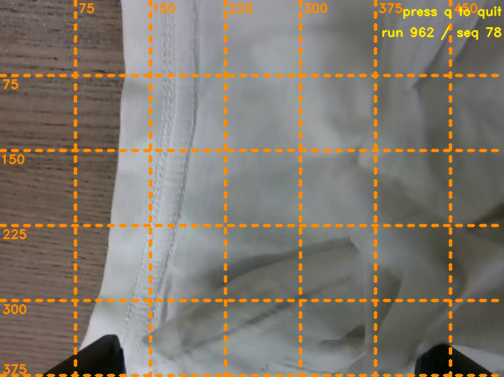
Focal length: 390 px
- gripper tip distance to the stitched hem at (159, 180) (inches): 2.3
